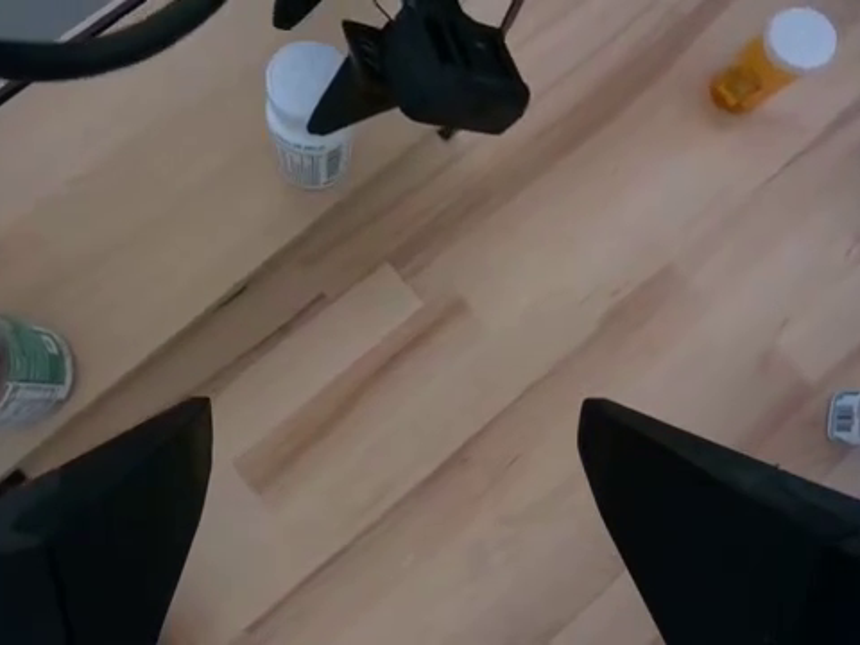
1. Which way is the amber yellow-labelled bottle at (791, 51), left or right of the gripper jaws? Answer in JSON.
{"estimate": "right"}
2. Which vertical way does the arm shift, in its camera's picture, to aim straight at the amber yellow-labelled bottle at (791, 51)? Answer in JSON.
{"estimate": "up"}
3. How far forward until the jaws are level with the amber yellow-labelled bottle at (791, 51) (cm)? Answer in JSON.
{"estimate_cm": 33.1}
